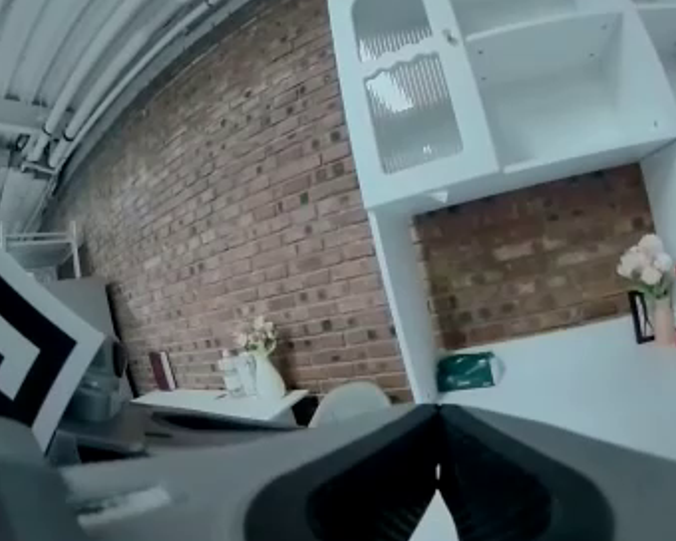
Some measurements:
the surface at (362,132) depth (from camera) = 64.5 centimeters
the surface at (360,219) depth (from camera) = 102.5 centimeters
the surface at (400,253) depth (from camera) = 76.4 centimeters
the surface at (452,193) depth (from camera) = 64.4 centimeters
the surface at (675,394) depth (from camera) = 31.0 centimeters
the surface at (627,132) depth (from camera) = 48.1 centimeters
